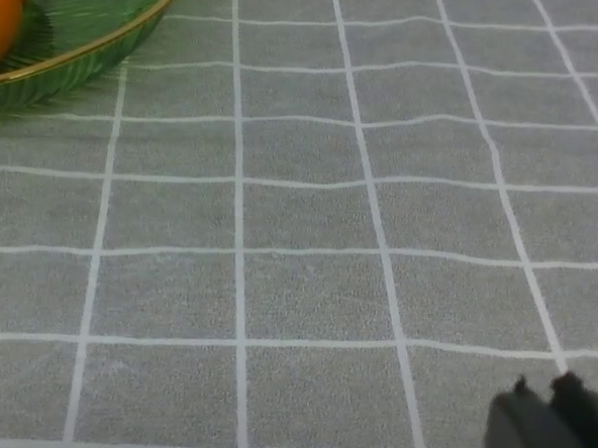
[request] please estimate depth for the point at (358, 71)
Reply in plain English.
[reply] The distance between the lens and the point at (358, 71) is 40.0cm.
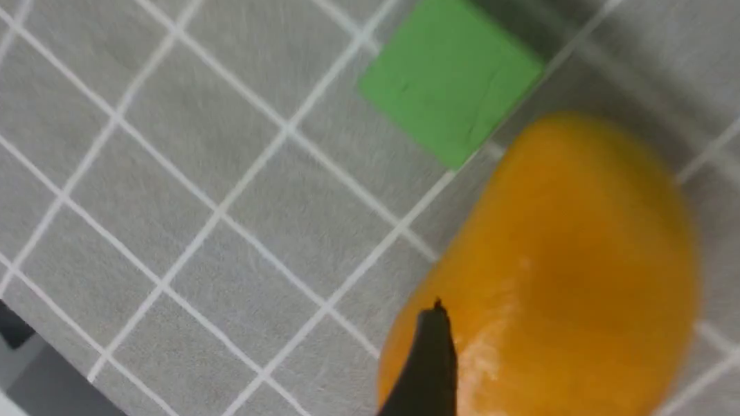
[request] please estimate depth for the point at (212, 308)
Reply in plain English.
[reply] The distance between the lens and the point at (212, 308) is 23.0cm.
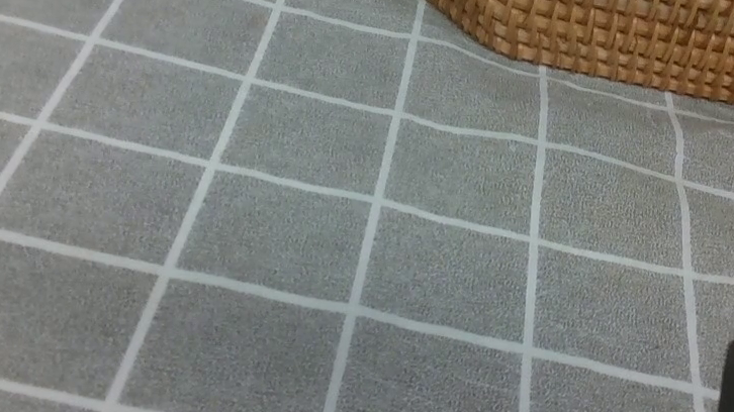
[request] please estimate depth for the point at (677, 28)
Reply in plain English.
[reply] The distance between the lens and the point at (677, 28) is 30.4cm.
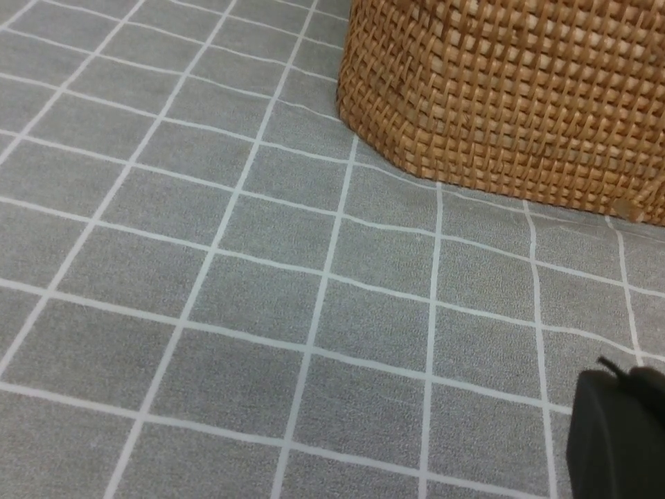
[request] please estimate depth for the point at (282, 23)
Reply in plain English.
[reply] The distance between the lens and the point at (282, 23) is 41.0cm.
